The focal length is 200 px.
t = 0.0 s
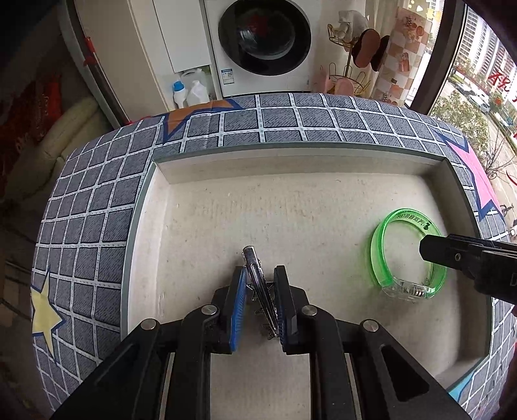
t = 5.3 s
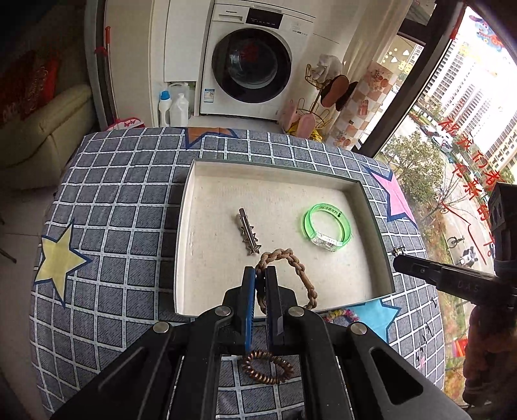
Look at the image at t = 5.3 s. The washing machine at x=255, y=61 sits 85.6 cm from the camera.
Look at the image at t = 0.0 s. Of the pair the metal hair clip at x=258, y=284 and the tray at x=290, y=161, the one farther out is the tray.
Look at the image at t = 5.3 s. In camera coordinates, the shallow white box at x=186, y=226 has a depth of 24.1 cm.
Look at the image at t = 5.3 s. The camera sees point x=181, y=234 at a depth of 21.6 cm.
